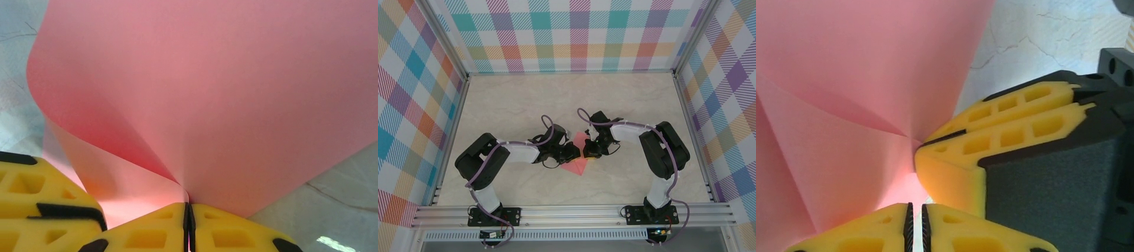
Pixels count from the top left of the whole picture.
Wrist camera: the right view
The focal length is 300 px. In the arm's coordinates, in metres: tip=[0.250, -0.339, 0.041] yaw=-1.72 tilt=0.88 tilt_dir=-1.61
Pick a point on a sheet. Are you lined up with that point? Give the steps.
Sheet: pixel (858, 37)
Going straight down, the gripper lands at: (869, 190)
Offset right in the picture ≈ -0.001 m
Offset up in the picture ≈ 0.054 m
Picture right, in the arm's axes = (cos(yaw), sin(yaw)) = (cos(-1.72), sin(-1.72)) = (-0.149, -0.989)
Picture up, in the arm's axes = (-sin(yaw), cos(yaw)) = (0.989, -0.149)
Move = offset right * picture right + offset up * picture up = -0.001 * (-0.149, -0.989) + 0.054 * (0.989, -0.149) = (0.054, -0.007) m
Target = tip + move = (0.250, -0.339) + (0.054, -0.007) = (0.304, -0.346) m
Length of the move = sqrt(0.054^2 + (-0.007)^2) = 0.054 m
Lined up (within 0.02 m)? 0.054 >= 0.02, so no
